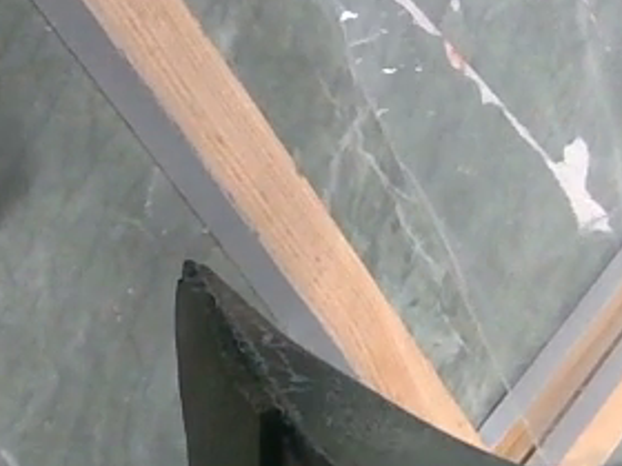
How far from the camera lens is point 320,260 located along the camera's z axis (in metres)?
0.196

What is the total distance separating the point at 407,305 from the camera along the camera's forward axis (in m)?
0.246

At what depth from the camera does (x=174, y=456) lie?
21.0 cm

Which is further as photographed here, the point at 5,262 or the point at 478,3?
the point at 478,3

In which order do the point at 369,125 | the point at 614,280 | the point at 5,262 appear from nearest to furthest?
1. the point at 5,262
2. the point at 369,125
3. the point at 614,280

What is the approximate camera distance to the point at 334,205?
0.223 metres

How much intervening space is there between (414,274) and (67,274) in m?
0.094

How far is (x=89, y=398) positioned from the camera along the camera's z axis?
192 millimetres

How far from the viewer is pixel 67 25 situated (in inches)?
6.64

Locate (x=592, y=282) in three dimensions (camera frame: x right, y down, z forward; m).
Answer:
(0.075, 0.013, 0.293)

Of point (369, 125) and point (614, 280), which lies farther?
point (614, 280)

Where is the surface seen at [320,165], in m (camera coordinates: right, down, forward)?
(0.001, -0.015, 0.217)

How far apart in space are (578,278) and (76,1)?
0.173 m

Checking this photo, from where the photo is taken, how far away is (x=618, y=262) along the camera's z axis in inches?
11.62

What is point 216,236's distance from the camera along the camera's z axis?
0.202 meters

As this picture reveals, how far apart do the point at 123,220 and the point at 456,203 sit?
9.4 cm

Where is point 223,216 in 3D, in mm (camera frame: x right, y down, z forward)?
(-19, -3, 202)

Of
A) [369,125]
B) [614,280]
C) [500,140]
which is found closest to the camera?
[369,125]

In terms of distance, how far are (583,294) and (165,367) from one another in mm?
136

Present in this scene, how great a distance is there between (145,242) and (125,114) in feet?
0.088

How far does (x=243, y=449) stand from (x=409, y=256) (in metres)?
0.154

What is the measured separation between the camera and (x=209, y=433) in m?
0.112
